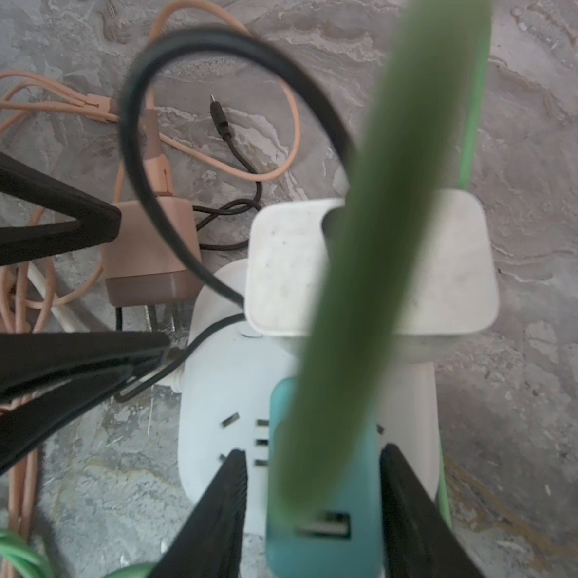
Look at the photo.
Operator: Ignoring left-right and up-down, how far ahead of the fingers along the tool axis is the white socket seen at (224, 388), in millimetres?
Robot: Approx. 35 mm
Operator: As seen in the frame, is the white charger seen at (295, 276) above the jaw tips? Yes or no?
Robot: Yes
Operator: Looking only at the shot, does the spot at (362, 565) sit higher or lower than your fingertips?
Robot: Lower
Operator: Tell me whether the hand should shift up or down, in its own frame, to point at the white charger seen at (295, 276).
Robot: Up
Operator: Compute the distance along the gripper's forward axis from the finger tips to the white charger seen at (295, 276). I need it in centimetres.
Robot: Approx. 0.6 cm
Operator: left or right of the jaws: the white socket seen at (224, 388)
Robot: Left
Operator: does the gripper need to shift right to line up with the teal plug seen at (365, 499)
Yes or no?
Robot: Yes
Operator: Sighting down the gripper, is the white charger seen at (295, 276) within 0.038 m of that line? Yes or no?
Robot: No
